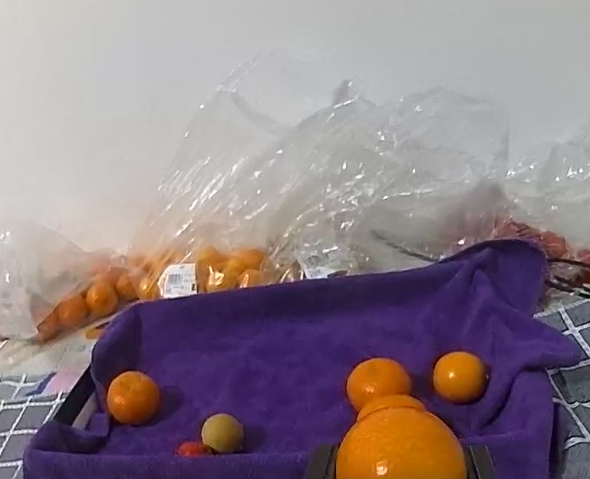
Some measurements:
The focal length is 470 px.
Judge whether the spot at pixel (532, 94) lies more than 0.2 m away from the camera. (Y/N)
Y
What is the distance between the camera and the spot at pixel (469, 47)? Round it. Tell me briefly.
Around 0.47 m.
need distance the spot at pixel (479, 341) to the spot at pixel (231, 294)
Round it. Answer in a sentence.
I get 0.22 m.
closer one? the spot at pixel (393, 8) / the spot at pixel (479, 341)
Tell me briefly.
Should be the spot at pixel (479, 341).
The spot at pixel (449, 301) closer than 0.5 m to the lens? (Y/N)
Y
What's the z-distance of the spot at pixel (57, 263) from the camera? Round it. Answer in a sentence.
That's 0.48 m.
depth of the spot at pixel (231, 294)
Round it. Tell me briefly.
Around 0.42 m.
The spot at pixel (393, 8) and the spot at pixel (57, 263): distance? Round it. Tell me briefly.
Best guess: 0.45 m.
